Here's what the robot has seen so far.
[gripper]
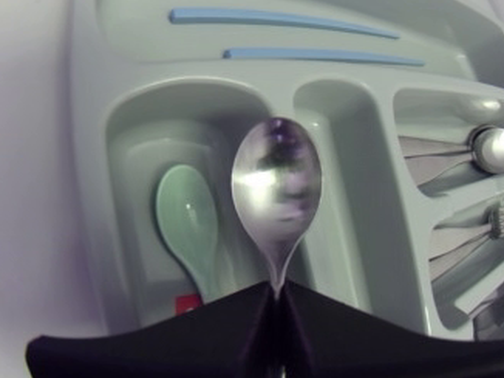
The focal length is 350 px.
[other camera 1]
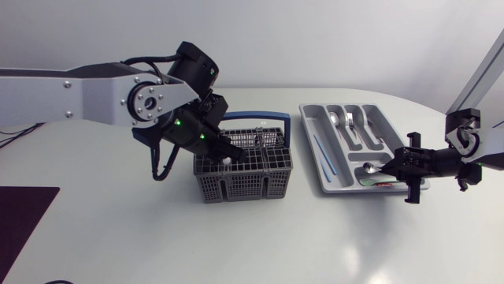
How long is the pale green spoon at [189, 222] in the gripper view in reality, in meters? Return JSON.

{"result_m": 0.040}

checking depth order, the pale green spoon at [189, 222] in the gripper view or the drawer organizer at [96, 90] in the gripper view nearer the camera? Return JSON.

{"result": "drawer organizer"}

